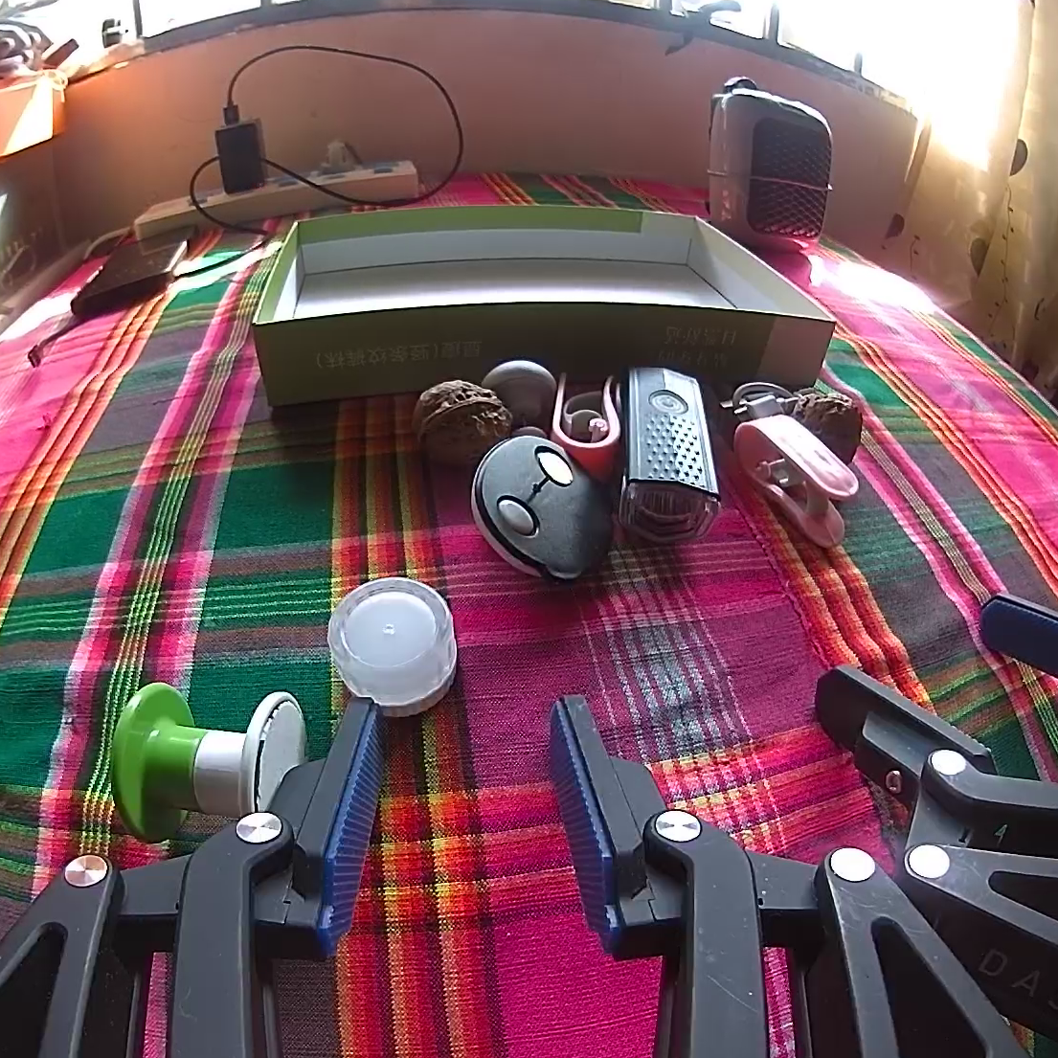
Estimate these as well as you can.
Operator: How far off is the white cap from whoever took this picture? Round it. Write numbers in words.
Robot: twelve centimetres
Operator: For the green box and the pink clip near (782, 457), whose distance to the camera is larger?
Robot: the green box
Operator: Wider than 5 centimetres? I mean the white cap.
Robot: no
